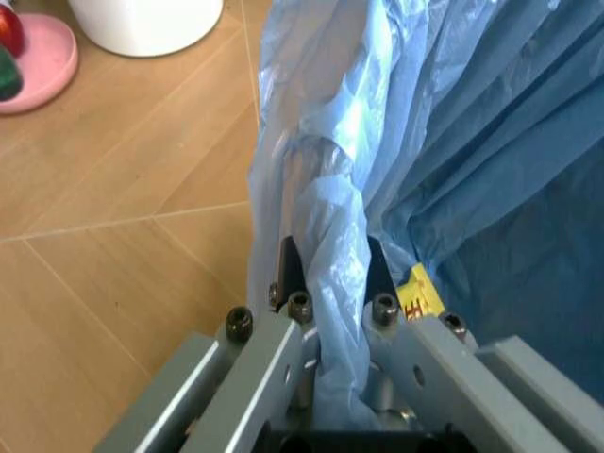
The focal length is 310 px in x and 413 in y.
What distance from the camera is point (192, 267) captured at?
50.6 cm

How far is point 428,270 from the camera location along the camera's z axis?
0.964 ft

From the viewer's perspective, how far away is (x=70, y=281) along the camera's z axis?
47.7 centimetres

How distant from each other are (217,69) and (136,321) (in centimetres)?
44.6

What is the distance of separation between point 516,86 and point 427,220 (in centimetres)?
10.9

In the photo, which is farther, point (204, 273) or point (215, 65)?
point (215, 65)

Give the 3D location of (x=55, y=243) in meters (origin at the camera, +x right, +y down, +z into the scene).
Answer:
(-0.401, 0.018, 0.499)

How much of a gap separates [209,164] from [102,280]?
0.233 meters

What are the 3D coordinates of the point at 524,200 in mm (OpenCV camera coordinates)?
(156, -15, 212)

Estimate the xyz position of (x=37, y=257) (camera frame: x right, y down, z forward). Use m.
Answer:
(-0.421, 0.034, 0.488)

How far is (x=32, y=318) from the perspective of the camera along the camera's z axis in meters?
0.452

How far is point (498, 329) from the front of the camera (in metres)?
0.252

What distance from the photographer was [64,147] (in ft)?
1.882

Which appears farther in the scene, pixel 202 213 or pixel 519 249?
pixel 202 213

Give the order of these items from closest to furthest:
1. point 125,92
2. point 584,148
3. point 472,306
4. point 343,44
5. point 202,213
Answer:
point 343,44
point 584,148
point 472,306
point 202,213
point 125,92

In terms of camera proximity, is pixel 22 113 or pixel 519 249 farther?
pixel 22 113

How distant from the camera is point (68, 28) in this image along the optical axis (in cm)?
65.5

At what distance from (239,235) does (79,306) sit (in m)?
0.253

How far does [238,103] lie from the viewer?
658 mm

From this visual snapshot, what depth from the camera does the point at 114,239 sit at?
511 millimetres

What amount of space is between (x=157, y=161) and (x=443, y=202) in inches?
20.21

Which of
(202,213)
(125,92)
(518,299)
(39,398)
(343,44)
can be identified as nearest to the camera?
(343,44)

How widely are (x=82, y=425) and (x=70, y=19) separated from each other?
68.7 cm
